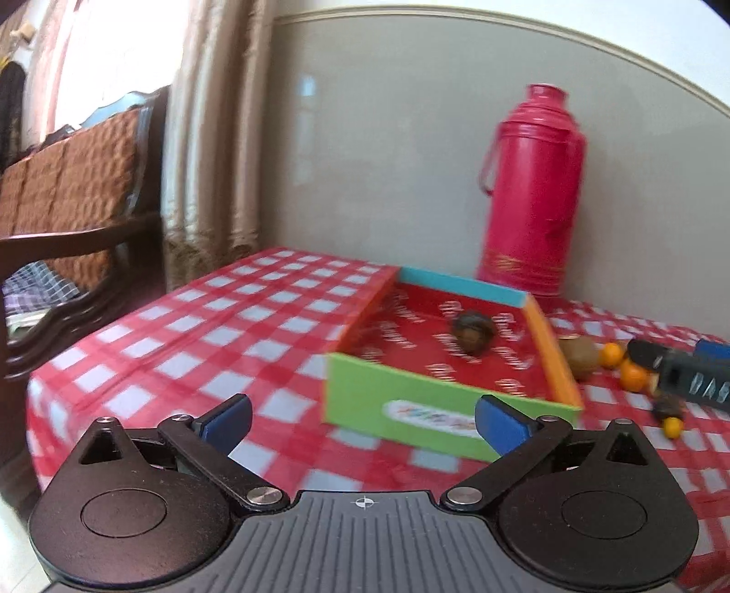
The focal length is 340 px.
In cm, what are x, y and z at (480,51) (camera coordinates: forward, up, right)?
(47.3, 49.7, 21.9)

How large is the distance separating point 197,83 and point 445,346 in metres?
0.647

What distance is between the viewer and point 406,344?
34.9cm

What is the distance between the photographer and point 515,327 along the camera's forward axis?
15.26 inches

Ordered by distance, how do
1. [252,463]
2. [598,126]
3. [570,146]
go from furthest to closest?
[598,126]
[570,146]
[252,463]

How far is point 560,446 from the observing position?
0.078 metres

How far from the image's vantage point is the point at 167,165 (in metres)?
0.559

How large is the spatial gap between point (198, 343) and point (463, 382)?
252mm

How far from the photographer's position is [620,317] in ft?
1.680

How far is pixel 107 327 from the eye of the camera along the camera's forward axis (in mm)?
299

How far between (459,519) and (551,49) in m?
0.741

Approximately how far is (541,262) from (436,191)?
24.9cm

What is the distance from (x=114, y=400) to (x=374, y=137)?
0.601m

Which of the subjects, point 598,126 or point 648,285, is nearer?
point 598,126

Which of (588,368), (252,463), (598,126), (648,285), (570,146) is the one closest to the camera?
(252,463)

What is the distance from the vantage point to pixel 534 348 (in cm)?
30.6

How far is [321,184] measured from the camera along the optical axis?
2.145 feet

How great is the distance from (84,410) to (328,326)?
0.852 feet

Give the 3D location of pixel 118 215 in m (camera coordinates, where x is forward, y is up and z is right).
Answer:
(0.605, 0.228, -0.562)

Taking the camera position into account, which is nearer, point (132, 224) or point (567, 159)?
point (567, 159)

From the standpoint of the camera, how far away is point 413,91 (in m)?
0.541

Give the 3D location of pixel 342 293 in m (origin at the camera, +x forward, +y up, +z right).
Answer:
(0.468, 0.028, -0.030)

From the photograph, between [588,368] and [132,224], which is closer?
[588,368]
